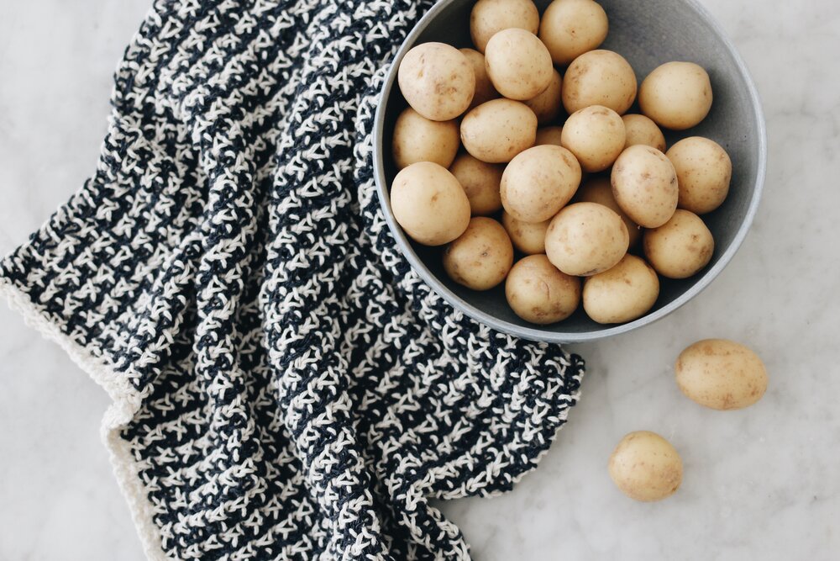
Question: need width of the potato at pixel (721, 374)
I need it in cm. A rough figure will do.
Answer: approximately 4 centimeters

